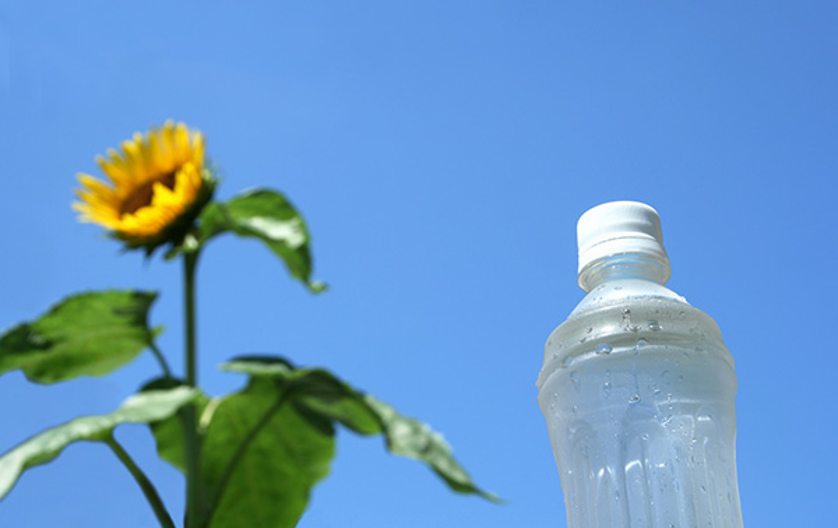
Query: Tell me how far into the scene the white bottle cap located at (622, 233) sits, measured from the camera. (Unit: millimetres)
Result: 457 mm
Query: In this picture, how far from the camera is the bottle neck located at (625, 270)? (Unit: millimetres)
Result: 518 mm
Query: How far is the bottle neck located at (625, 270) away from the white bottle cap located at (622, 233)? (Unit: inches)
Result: 2.5 in
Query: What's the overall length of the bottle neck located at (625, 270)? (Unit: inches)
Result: 1.3 in
